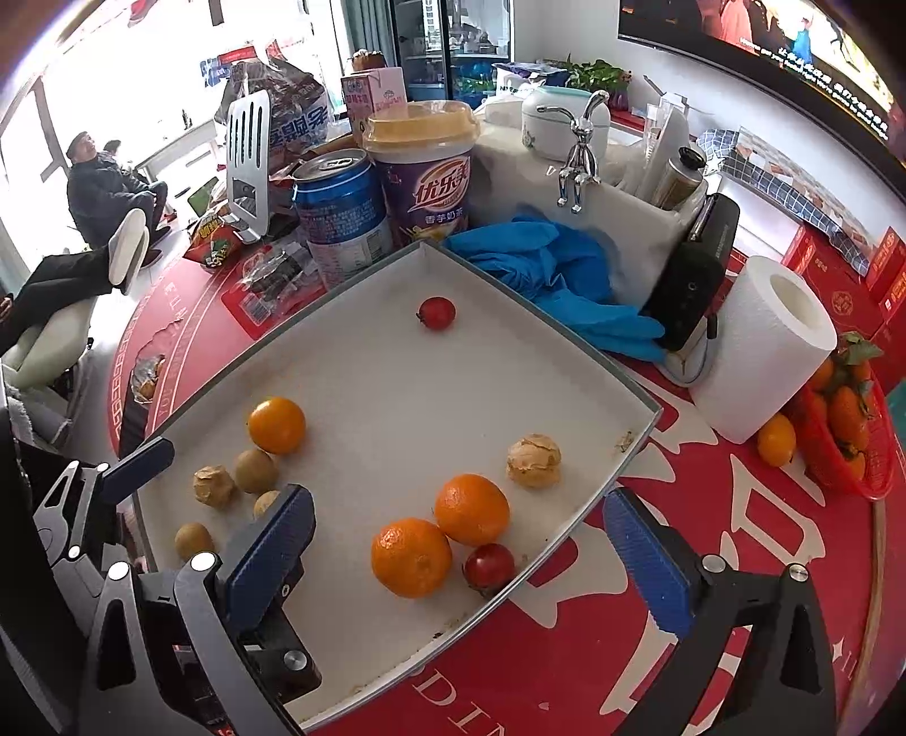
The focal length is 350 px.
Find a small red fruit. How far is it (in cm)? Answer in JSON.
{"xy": [436, 313], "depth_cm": 22.6}
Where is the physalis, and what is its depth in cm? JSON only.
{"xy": [534, 460], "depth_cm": 16.5}
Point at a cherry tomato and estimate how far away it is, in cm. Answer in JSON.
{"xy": [488, 568], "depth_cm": 14.1}
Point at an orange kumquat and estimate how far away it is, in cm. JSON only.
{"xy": [276, 425], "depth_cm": 17.6}
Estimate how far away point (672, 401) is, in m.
0.203
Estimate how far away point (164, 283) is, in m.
0.387
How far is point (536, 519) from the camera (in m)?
0.169
